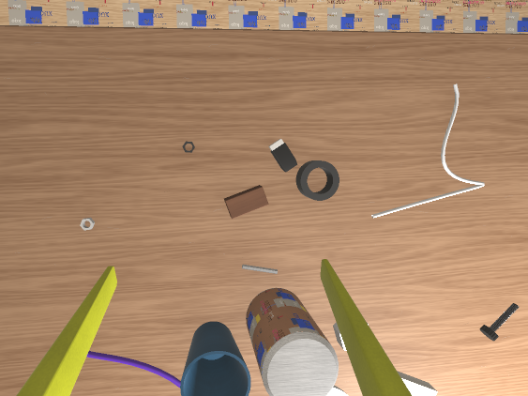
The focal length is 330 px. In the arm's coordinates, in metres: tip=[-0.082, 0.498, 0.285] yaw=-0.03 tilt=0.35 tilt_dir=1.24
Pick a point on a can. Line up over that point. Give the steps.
Can: pixel (290, 346)
Where the gripper would land: (206, 202)
Offset right in the picture: about 0.071 m
Offset up in the picture: about -0.120 m
Picture right, in the arm's axes = (cos(yaw), sin(yaw)) = (cos(-0.03), sin(-0.03)) = (1.000, -0.030)
Picture up, in the arm's axes = (-sin(yaw), cos(yaw)) = (0.030, 1.000)
Move = offset right * picture right + offset up * picture up = 0.071 * (1.000, -0.030) + (-0.120) * (0.030, 1.000) = (0.067, -0.122) m
Goal = tip + move = (-0.082, 0.498) + (0.067, -0.122) = (-0.015, 0.376) m
Length of the move = sqrt(0.067^2 + (-0.122)^2) = 0.139 m
Lined up already (within 0.02 m)? 0.139 >= 0.02, so no
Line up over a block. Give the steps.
Block: pixel (246, 201)
Where the gripper would land: (206, 202)
Offset right in the picture: about 0.046 m
Offset up in the picture: about 0.002 m
Picture right, in the arm's axes = (cos(yaw), sin(yaw)) = (cos(-0.03), sin(-0.03)) = (1.000, -0.030)
Picture up, in the arm's axes = (-sin(yaw), cos(yaw)) = (0.030, 1.000)
Move = offset right * picture right + offset up * picture up = 0.046 * (1.000, -0.030) + 0.002 * (0.030, 1.000) = (0.046, 0.001) m
Goal = tip + move = (-0.082, 0.498) + (0.046, 0.001) = (-0.036, 0.499) m
Length of the move = sqrt(0.046^2 + 0.001^2) = 0.046 m
Lined up already (within 0.02 m)? 0.046 >= 0.02, so no
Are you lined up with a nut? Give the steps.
Nut: pixel (190, 144)
Where the gripper would land: (206, 202)
Offset right in the picture: about -0.015 m
Offset up in the picture: about 0.071 m
Picture right, in the arm's axes = (cos(yaw), sin(yaw)) = (cos(-0.03), sin(-0.03)) = (1.000, -0.030)
Picture up, in the arm's axes = (-sin(yaw), cos(yaw)) = (0.030, 1.000)
Move = offset right * picture right + offset up * picture up = -0.015 * (1.000, -0.030) + 0.071 * (0.030, 1.000) = (-0.013, 0.071) m
Goal = tip + move = (-0.082, 0.498) + (-0.013, 0.071) = (-0.095, 0.569) m
Length of the move = sqrt((-0.013)^2 + 0.071^2) = 0.072 m
Lined up (within 0.02 m)? 0.072 >= 0.02, so no
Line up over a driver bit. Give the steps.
Driver bit: pixel (260, 268)
Where the gripper would land: (206, 202)
Offset right in the picture: about 0.064 m
Offset up in the picture: about -0.084 m
Picture right, in the arm's axes = (cos(yaw), sin(yaw)) = (cos(-0.03), sin(-0.03)) = (1.000, -0.030)
Picture up, in the arm's axes = (-sin(yaw), cos(yaw)) = (0.030, 1.000)
Move = offset right * picture right + offset up * picture up = 0.064 * (1.000, -0.030) + (-0.084) * (0.030, 1.000) = (0.061, -0.086) m
Goal = tip + move = (-0.082, 0.498) + (0.061, -0.086) = (-0.021, 0.412) m
Length of the move = sqrt(0.061^2 + (-0.086)^2) = 0.105 m
Lined up already (within 0.02 m)? 0.105 >= 0.02, so no
